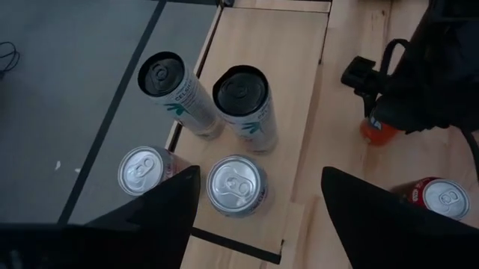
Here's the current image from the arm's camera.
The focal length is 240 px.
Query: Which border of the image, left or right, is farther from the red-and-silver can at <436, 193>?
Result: Left.
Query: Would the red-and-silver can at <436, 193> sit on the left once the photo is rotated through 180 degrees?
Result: Yes.
